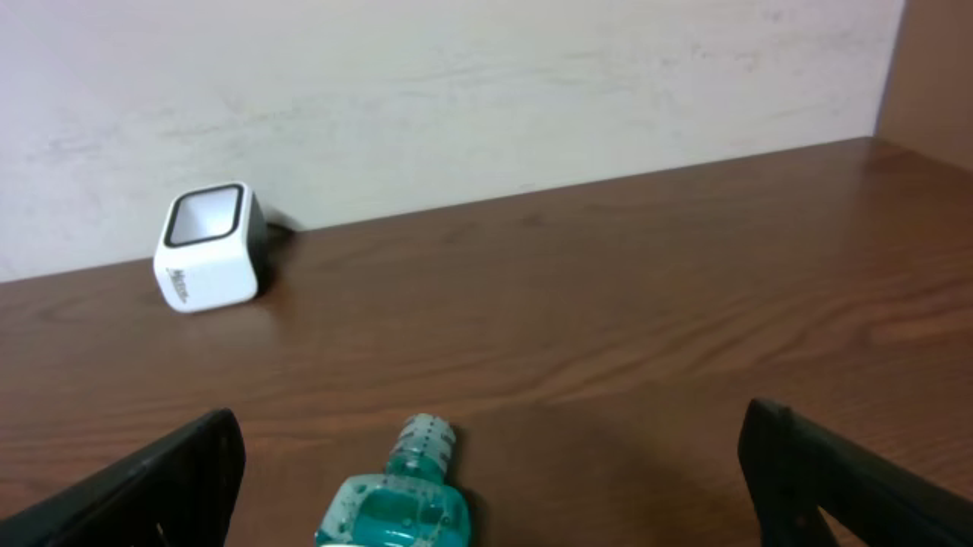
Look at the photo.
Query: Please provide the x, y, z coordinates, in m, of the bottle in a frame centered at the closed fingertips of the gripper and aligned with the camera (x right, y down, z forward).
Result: -0.038, 0.075, 0.134
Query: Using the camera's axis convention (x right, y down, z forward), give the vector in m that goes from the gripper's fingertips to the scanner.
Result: -0.247, -0.056, 0.355
